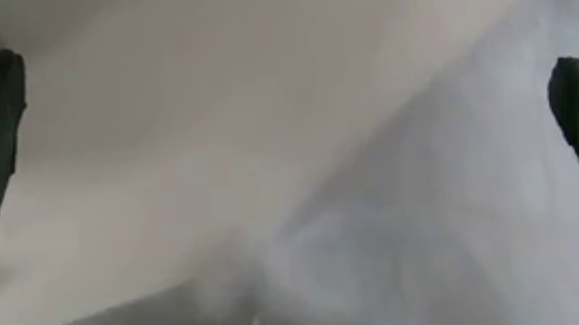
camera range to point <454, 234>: 26.9 inches
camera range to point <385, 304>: 27.2 inches
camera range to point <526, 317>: 26.2 inches
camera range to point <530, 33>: 27.2 inches
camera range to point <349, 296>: 27.5 inches
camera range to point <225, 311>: 28.5 inches
